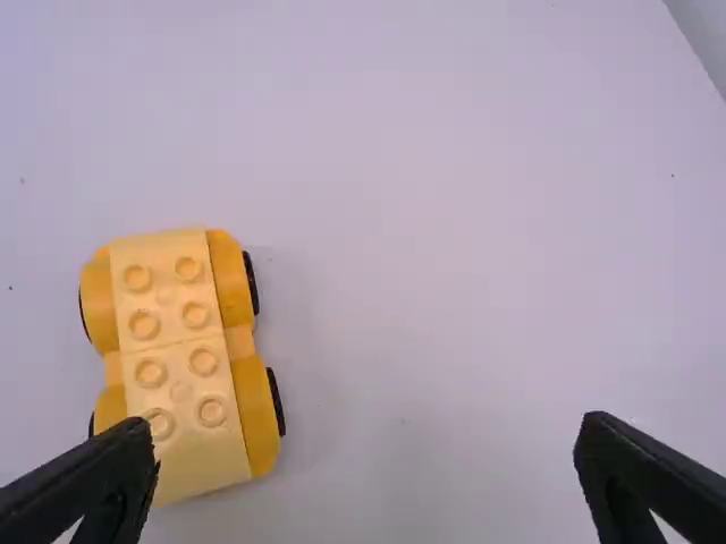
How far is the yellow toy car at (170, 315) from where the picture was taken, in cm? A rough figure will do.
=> 14 centimeters
